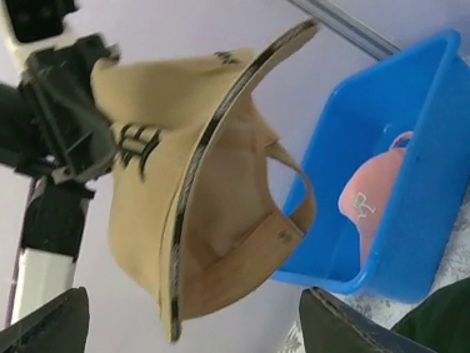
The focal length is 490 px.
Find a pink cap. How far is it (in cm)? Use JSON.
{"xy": [364, 195], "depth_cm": 73.4}
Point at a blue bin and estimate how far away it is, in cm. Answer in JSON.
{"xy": [384, 112], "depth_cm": 89.2}
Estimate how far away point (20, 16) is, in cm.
36.4
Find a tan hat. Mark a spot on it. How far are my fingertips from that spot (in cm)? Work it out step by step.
Where the fingertips would meet: at (195, 284), depth ~ 14.9 cm
Tan hat: at (200, 233), depth ~ 33.7 cm
Ahead = object depth - fingertip depth = 33.7 - 14.9 = 18.8 cm
Right of the fingertips ~ 0.2 cm
Down from the fingertips ~ -1.2 cm
Distance = sqrt(ahead**2 + right**2 + down**2) = sqrt(18.8**2 + 0.2**2 + (-1.2)**2) = 18.8 cm
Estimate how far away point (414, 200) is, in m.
0.63
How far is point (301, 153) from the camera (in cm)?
94.1
